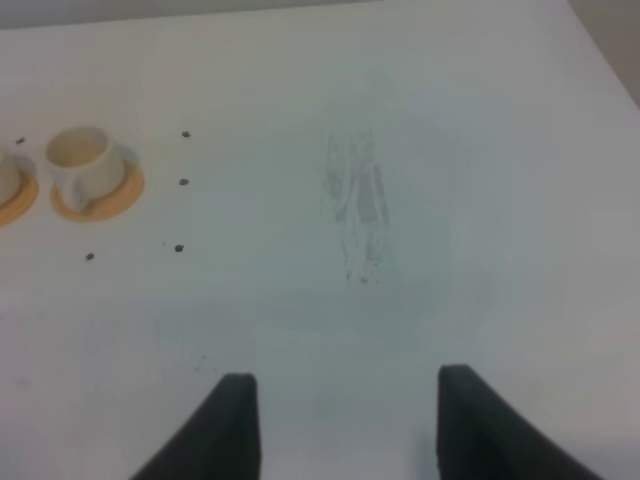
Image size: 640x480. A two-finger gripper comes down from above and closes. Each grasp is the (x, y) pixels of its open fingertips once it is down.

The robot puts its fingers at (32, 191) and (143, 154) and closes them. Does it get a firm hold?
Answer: Yes

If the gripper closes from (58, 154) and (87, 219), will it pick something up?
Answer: Yes

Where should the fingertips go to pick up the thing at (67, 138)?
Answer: [[42, 194], [137, 160]]

